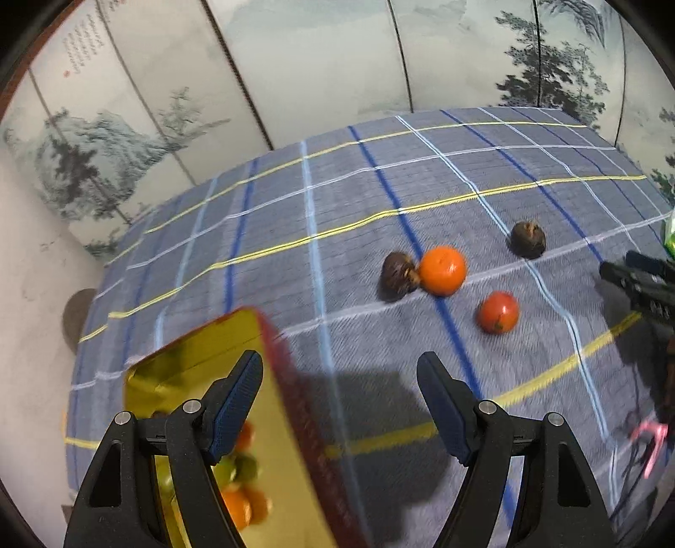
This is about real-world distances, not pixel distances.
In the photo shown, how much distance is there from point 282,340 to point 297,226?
0.497 ft

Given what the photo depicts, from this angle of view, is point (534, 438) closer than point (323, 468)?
Yes

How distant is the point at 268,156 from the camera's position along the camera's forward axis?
0.48 metres

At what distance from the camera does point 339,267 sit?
0.26 m

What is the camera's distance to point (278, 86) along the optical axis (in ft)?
1.97

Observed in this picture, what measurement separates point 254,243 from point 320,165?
0.18m

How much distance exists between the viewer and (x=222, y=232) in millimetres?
353

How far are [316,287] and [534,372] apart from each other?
211mm

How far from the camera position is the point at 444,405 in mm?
81

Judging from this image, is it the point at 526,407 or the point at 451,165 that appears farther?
the point at 451,165

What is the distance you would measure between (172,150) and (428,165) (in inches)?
42.07

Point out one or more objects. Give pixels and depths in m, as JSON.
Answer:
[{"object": "dark wrinkly fruit", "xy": [398, 275], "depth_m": 0.195}, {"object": "plaid tablecloth", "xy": [338, 202], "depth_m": 0.320}, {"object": "tangerine", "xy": [443, 269], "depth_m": 0.191}, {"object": "red tomato", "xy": [497, 311], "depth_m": 0.163}, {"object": "gold toffee tin", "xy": [190, 358], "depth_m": 0.215}]

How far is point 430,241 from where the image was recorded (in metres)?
0.25

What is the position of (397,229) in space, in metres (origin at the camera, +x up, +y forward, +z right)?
(0.058, 0.265, 0.062)

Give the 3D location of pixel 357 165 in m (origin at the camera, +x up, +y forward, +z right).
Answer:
(0.183, 0.363, 0.030)

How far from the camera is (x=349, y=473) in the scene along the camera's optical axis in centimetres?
14.8

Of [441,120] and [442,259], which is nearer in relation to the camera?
[442,259]

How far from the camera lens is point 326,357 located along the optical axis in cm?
20.6
